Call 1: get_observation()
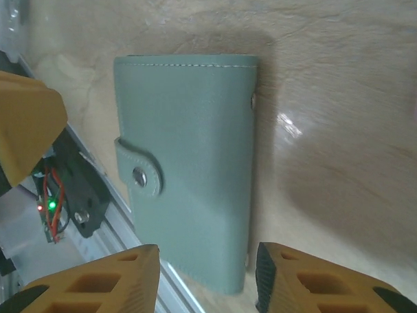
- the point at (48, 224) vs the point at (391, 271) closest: The point at (391, 271).
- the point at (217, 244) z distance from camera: 4.6 inches.
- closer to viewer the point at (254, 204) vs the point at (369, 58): The point at (369, 58).
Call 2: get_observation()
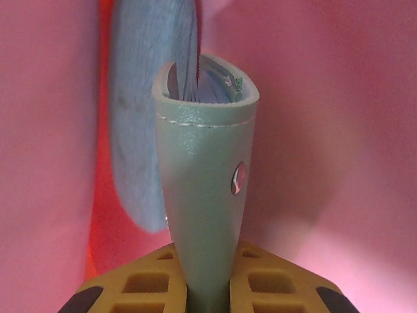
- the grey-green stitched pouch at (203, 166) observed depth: 2.2 inches.
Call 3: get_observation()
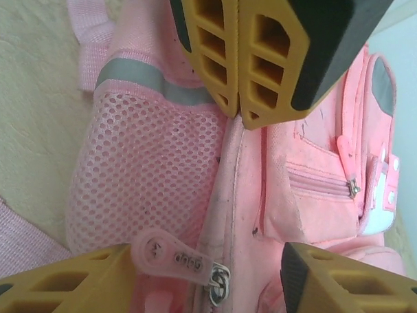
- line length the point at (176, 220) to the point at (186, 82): 2.3 inches.
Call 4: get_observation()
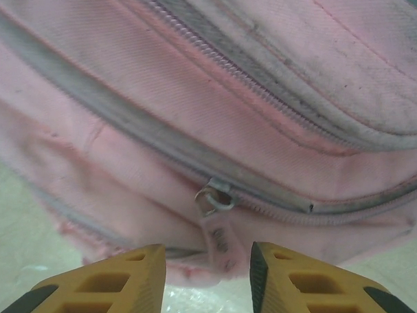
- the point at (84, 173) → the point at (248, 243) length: 2.7 inches.
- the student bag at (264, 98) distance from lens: 3.7 inches.
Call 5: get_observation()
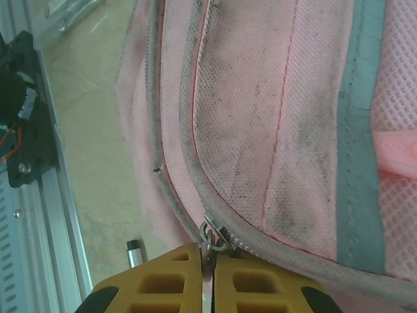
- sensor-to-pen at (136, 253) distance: 8.5 inches.
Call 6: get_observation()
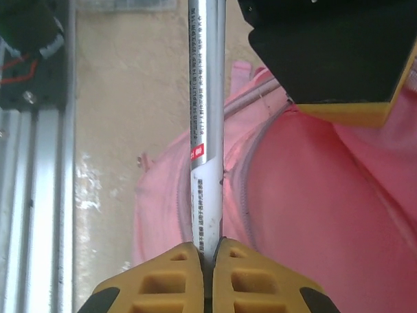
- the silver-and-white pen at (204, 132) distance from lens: 3.1 inches.
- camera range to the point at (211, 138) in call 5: 3.4 inches.
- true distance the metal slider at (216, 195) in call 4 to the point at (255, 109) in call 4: 1.3 inches.
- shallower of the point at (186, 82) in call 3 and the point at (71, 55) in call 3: The point at (186, 82) in call 3.
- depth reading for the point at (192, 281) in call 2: 2.6 inches.
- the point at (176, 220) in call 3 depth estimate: 4.3 inches.
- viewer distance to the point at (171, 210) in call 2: 2.4 inches.
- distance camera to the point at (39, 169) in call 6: 11.4 inches.
